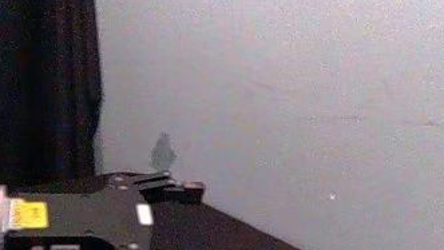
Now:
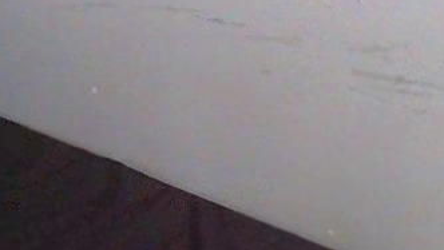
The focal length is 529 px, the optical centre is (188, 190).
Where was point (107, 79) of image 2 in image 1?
[349, 188]
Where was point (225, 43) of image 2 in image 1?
out of view
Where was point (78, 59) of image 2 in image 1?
[319, 166]
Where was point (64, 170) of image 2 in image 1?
out of view
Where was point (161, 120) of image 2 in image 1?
[406, 234]
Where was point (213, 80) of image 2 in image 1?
out of view
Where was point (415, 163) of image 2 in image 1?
out of view
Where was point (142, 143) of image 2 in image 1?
out of view
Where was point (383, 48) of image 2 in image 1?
out of view
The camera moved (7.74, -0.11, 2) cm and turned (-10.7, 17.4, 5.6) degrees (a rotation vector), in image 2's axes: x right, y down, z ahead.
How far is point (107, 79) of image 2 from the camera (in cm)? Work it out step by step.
In image 1: (349, 188)
Lens distortion: small
Without the rotation = (349, 188) rotated by (10.7, -17.4, -5.6) degrees = (179, 82)
Shift in x = 179 - 107 = 72 px
Pixels from centre = 179 - 188 = -9 px
Depth = (focal length · move right - pixels from centre · move ahead) / shift = (529 · 7.74 - (-9) · 2) / 72 = (4094.46 - (-18)) / 72 = 4112.46 / 72 = 57.1 cm
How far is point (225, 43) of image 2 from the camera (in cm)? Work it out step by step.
In image 1: out of view, so can't triangulate
Depth by eye ≈ 46.2 cm
